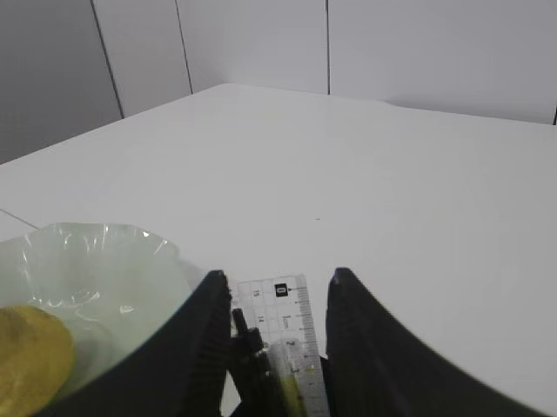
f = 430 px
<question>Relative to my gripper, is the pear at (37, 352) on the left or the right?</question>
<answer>left</answer>
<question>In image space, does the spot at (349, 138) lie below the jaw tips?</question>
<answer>no</answer>
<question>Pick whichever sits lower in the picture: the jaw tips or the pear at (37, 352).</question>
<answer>the pear at (37, 352)</answer>
